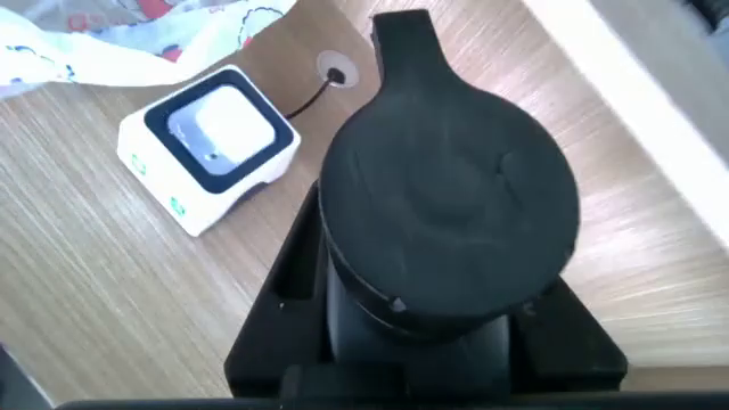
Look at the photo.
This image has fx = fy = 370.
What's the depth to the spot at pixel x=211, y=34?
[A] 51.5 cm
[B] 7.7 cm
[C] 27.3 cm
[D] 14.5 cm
C
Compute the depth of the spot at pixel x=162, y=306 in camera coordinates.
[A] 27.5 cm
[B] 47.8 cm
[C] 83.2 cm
A
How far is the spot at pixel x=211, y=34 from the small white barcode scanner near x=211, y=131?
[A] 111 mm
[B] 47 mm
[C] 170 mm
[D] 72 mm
D
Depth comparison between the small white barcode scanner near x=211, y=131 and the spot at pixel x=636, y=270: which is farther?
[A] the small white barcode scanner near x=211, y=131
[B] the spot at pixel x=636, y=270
B
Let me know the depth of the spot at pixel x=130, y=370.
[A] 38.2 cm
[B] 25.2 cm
B
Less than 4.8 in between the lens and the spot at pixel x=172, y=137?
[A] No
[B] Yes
A
